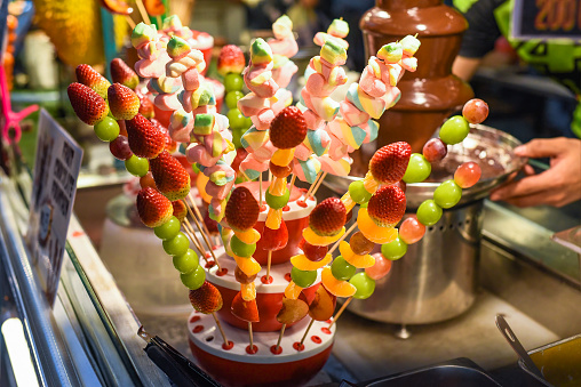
Input: Based on this photo, what's the distance between the point at (x=156, y=290) and the wooden skewer stick at (x=203, y=234), in meters?
Output: Estimated: 0.35 m.
Input: Based on this photo, what's the distance between the red strawberry at (x=170, y=176) and the point at (x=541, y=304), in meters?
Output: Estimated: 0.62 m.
Input: Based on this photo, what's the distance between the price tag at (x=53, y=199) and the point at (x=190, y=80), in meters?
Output: Estimated: 0.42 m.
Input: Quick one: the red strawberry at (x=170, y=176) nearer the lens than the price tag at (x=53, y=199)? Return a boolean.
Output: true
Input: Which is farther away in this picture, the point at (x=190, y=80) or the point at (x=444, y=303)?
Output: The point at (x=444, y=303) is more distant.
